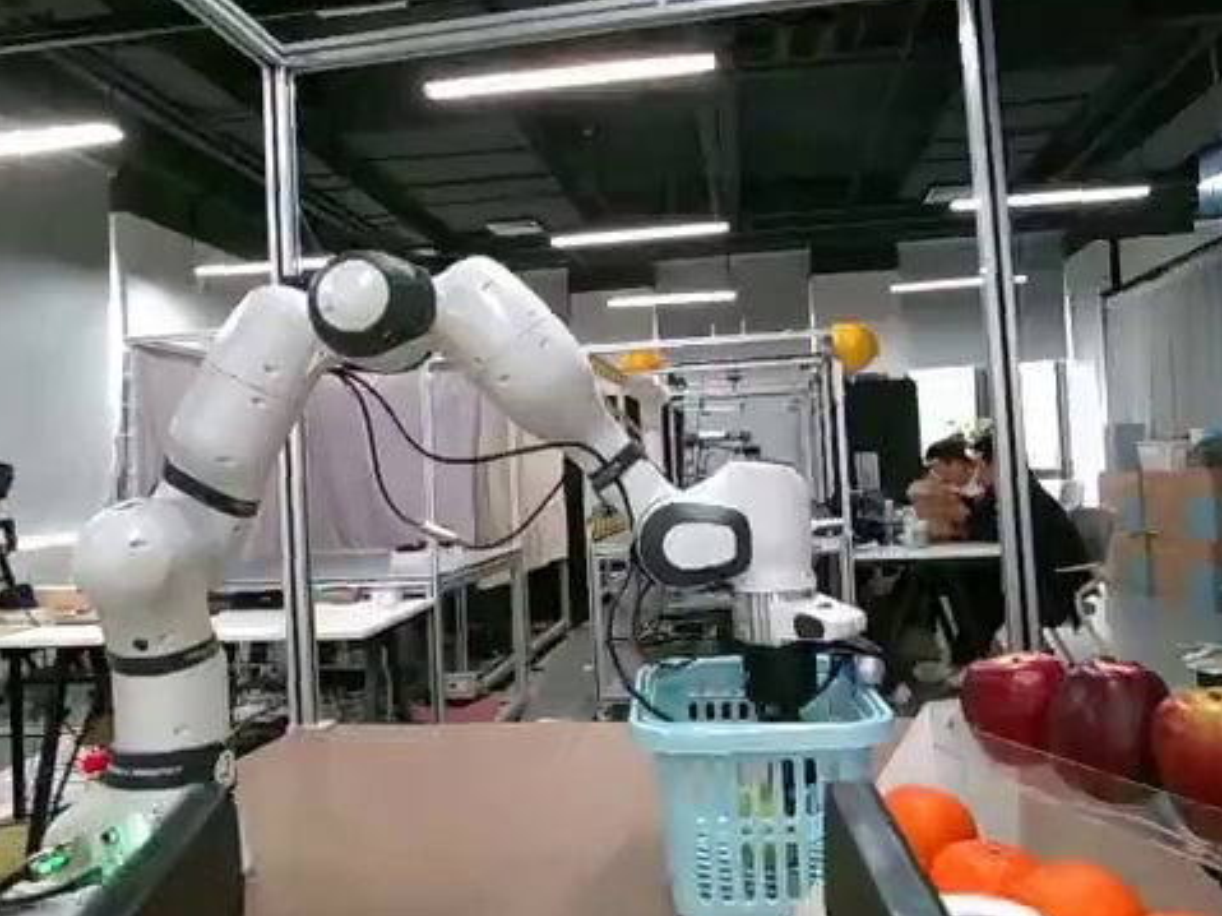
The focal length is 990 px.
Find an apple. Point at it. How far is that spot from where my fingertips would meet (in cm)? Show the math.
Where the fingertips would meet: at (541, 786), depth ~ 15.6 cm
Apple: at (1008, 690), depth ~ 66.3 cm
Ahead = object depth - fingertip depth = 66.3 - 15.6 = 50.7 cm
Right of the fingertips ~ 28.7 cm
Down from the fingertips ~ 11.4 cm
Distance = sqrt(ahead**2 + right**2 + down**2) = sqrt(50.7**2 + 28.7**2 + 11.4**2) = 59.4 cm
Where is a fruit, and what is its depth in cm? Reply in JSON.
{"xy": [1088, 907], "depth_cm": 52.3}
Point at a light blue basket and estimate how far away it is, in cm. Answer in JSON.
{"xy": [741, 779], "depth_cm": 83.7}
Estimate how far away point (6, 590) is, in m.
3.218
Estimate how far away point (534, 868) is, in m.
0.990
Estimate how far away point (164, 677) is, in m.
0.935
